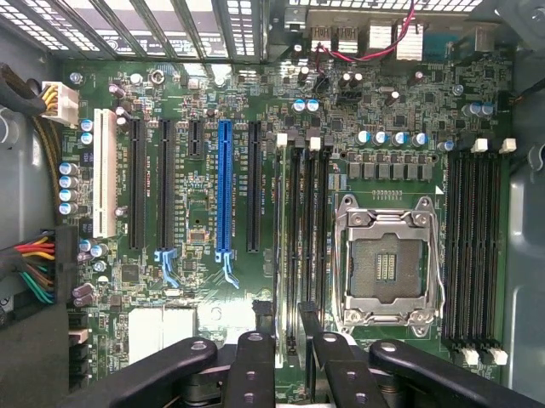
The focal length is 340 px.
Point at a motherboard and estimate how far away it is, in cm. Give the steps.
Location: (278, 186)
Endpoints: (80, 234), (504, 223)
Span in the image = √((504 - 80)² + (234 - 223)²) = 424 px
Real span ≈ 30.7 cm
Depth = focal length · real span / span in the image = 340 · 30.7 / 424 = 24.6 cm
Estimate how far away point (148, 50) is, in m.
0.22
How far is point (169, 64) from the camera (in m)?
0.24
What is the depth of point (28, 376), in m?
0.18
